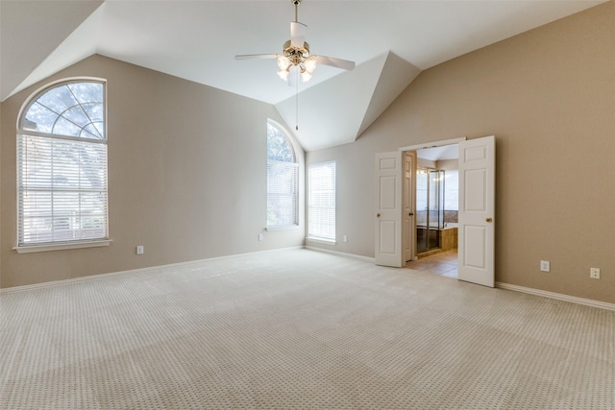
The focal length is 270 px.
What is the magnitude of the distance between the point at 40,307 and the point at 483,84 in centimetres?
628

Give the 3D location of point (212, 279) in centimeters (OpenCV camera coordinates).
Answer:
(-144, 114, 413)

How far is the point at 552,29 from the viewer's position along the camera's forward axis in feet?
11.0

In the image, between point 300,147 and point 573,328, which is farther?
point 300,147

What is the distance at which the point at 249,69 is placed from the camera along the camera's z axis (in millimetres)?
4469

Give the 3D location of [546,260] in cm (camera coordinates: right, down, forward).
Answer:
(300, 70, 341)

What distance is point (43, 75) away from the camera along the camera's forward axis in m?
3.55

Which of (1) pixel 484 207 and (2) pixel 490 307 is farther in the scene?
(1) pixel 484 207

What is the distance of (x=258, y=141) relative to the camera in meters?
5.95

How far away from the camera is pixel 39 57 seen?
9.41ft

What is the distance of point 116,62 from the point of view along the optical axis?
420 cm

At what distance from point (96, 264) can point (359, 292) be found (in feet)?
12.8

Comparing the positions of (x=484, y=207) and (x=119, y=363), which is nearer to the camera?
(x=119, y=363)

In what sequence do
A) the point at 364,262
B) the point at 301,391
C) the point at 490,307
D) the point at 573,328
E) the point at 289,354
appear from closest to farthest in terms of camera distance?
1. the point at 301,391
2. the point at 289,354
3. the point at 573,328
4. the point at 490,307
5. the point at 364,262

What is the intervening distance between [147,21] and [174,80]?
1.52m

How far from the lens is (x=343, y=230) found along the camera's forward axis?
19.5 ft

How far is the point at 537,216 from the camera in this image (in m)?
3.48

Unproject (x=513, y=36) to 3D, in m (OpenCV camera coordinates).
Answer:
(2.75, -2.24, 3.62)

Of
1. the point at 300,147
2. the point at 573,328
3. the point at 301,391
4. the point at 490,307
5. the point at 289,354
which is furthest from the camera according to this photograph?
the point at 300,147

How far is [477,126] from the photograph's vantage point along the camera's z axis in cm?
399

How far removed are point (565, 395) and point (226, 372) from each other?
2182 millimetres

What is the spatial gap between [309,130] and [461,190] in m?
3.41

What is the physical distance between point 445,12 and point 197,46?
10.6 ft
